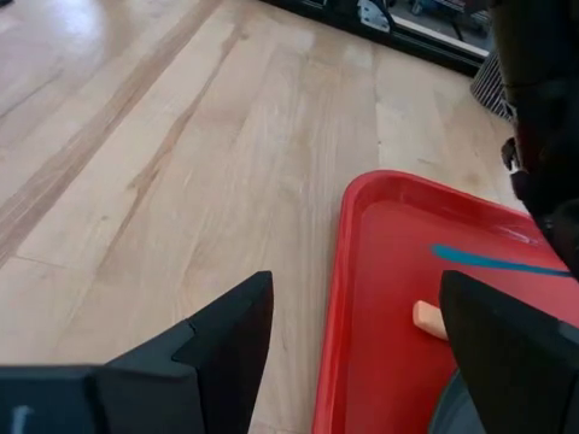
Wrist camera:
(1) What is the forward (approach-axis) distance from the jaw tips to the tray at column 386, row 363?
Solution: about 3.7 inches
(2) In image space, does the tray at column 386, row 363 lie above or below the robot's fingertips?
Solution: below
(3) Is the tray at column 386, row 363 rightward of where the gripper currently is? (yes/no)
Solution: yes
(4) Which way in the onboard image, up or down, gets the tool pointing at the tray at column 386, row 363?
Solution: down
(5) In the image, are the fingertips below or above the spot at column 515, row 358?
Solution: above
